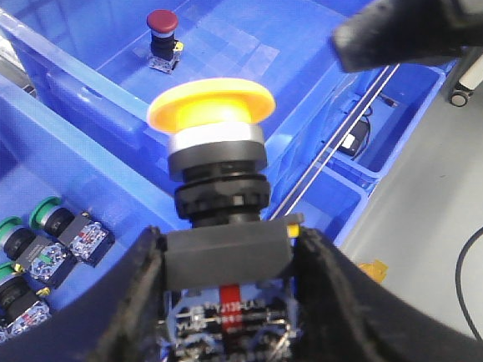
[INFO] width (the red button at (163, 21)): 4.1cm
